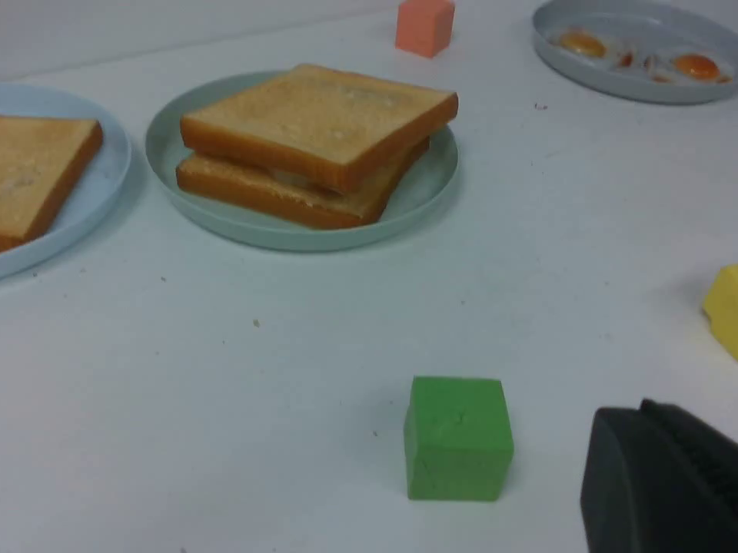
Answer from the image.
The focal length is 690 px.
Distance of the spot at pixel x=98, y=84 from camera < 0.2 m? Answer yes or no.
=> No.
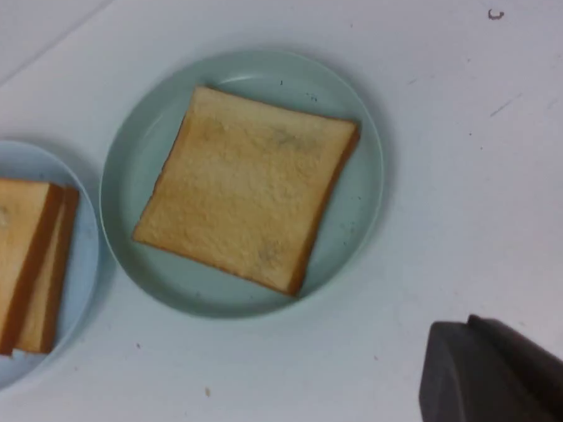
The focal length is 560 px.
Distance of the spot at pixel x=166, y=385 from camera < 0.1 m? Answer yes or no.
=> No.
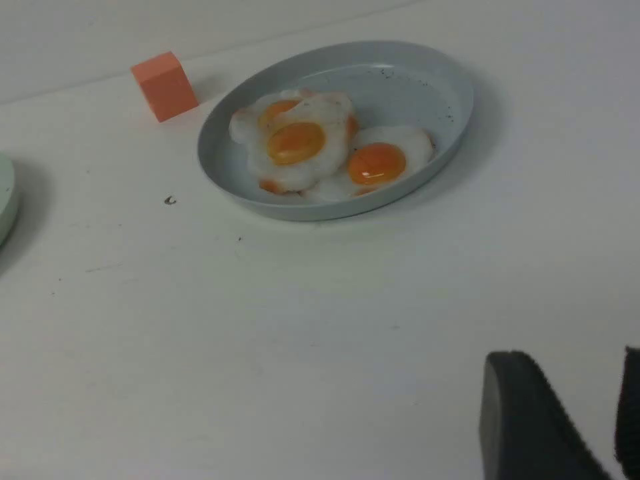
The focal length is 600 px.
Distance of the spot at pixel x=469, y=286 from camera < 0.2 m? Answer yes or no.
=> No.
